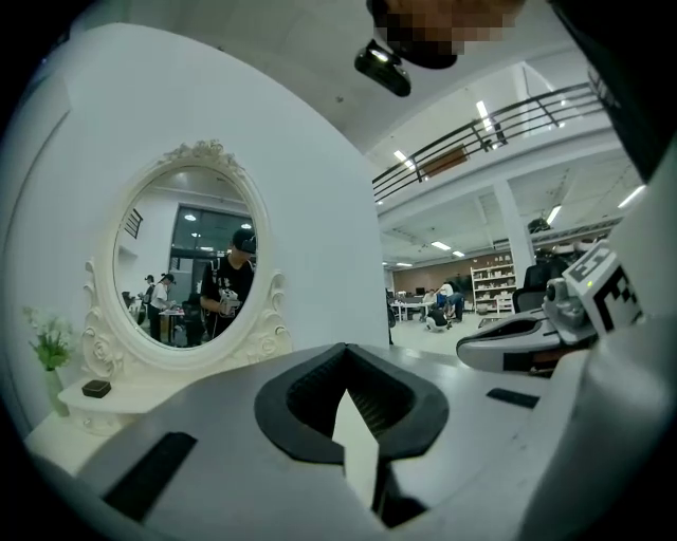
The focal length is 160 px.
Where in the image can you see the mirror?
(188, 265)

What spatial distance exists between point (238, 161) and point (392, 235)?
139.89 inches

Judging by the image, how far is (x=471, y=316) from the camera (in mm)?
4366

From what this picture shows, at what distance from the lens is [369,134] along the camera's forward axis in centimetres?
341.4

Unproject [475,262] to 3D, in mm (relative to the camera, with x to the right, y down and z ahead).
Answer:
(4767, -211, 4704)

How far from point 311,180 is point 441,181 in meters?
2.332

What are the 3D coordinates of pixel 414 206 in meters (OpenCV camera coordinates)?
(1.254, -1.068, 2.511)

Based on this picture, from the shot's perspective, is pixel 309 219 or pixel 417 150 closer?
pixel 309 219

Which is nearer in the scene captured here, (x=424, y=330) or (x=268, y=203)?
(x=268, y=203)

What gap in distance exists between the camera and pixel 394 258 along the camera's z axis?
5.012 metres

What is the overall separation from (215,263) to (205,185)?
26.5cm

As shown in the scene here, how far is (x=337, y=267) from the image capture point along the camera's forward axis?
67.7 cm

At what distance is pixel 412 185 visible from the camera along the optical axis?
2.484 m

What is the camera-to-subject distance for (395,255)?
492.5cm

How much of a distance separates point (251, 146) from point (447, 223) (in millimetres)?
3689

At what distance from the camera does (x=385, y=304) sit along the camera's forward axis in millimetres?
843

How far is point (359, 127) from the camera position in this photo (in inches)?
136.45

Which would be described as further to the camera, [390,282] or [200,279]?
[390,282]
